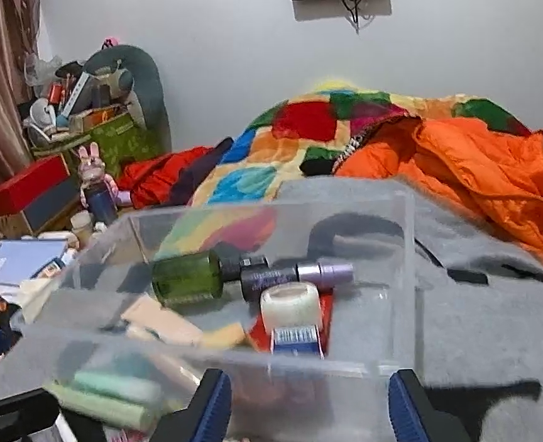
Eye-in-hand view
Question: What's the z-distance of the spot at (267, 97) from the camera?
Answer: Around 1.83 m.

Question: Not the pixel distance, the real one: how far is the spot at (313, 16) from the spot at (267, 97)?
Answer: I'd say 0.46 m.

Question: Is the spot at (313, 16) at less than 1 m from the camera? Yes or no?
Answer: No

